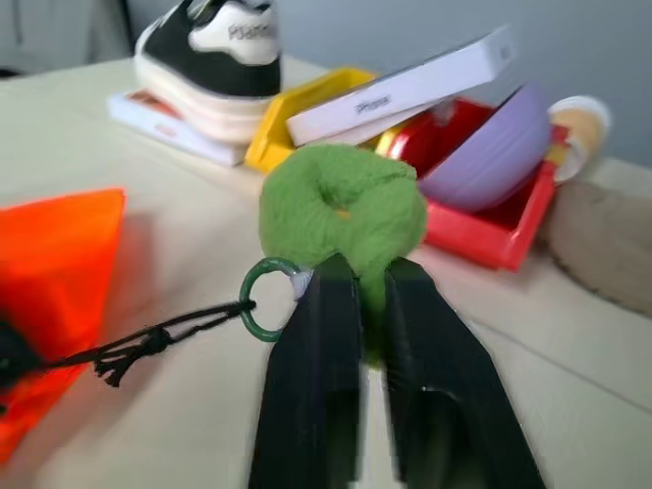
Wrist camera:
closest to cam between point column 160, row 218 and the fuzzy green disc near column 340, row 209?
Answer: the fuzzy green disc near column 340, row 209
